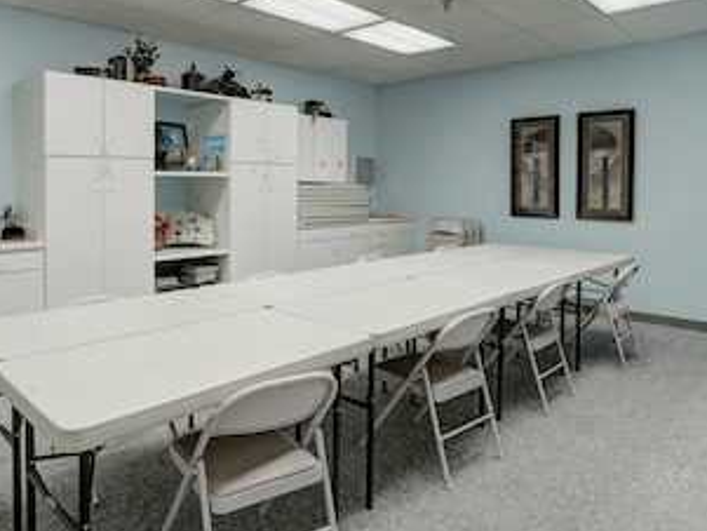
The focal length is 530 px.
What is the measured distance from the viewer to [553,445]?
10.5 feet

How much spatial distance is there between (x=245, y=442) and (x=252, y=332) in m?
0.39

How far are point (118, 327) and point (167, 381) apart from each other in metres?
0.63

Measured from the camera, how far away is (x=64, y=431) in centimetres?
118

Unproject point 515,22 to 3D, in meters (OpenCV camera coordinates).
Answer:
(1.29, -2.09, 4.62)

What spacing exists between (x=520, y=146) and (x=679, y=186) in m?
1.44

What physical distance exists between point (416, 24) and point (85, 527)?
4.41m

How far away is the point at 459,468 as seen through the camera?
2.86 meters

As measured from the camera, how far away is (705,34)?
528cm

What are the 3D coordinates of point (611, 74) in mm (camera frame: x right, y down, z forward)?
(2458, -1977, 5756)

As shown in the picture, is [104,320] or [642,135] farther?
[642,135]

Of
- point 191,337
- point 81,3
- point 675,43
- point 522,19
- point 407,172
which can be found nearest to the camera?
point 191,337

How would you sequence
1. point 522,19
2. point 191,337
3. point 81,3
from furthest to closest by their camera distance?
point 522,19
point 81,3
point 191,337

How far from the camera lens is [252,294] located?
9.04 feet

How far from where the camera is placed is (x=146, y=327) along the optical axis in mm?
2029

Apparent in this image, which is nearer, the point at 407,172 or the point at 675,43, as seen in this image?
the point at 675,43

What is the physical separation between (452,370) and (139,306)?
1.58m

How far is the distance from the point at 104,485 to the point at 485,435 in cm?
200

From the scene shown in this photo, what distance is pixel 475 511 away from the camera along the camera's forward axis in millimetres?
2512

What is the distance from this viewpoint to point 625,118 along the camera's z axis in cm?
572

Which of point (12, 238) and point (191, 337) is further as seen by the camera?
point (12, 238)

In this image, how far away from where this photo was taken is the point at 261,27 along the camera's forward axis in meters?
4.34

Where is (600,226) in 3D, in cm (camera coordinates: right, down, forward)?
(236, -48, 606)
